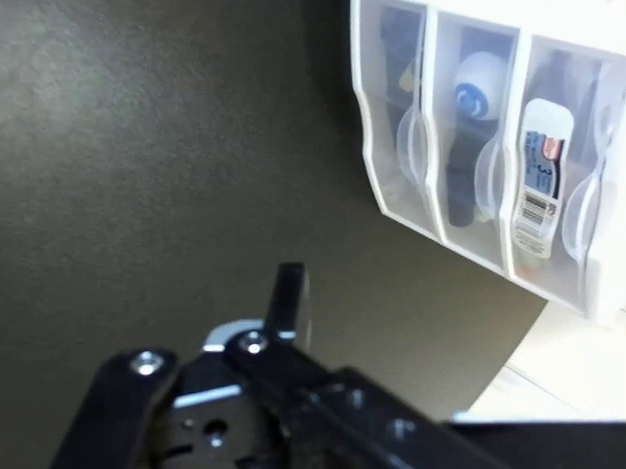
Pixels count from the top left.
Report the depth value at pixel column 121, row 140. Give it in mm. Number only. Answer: 281
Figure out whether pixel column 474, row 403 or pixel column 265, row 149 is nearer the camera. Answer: pixel column 265, row 149
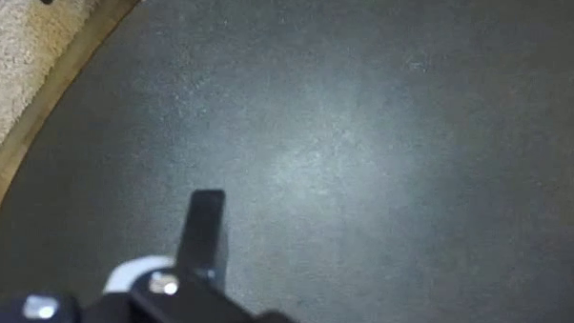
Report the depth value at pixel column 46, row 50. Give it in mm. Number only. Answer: 1284
